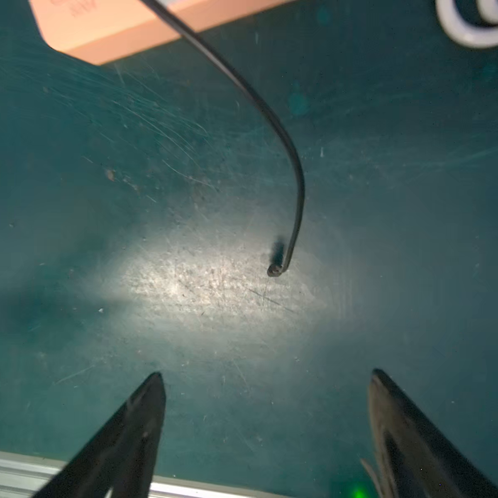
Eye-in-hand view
1. Tell me how much farther the gripper must advance to line up with the matte peach power strip at pixel (100, 32).
~121 mm
2. In this wrist-cam shot, is the matte peach power strip at pixel (100, 32) on the left or the right side of the fingers?
left
3. In the tool frame, where vertically is the matte peach power strip at pixel (100, 32) compared with the gripper's line of pointing?
up: 112 mm
